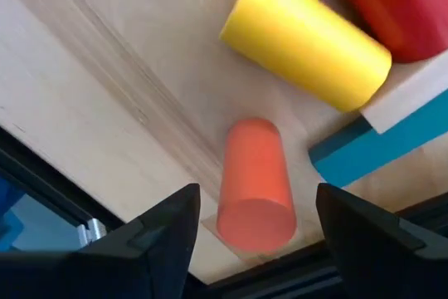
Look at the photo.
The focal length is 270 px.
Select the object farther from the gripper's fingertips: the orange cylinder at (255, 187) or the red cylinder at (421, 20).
red cylinder
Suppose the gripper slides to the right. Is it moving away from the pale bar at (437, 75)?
No
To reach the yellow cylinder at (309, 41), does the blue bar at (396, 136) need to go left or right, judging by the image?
left
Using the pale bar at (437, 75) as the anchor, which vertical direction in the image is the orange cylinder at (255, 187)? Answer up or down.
down
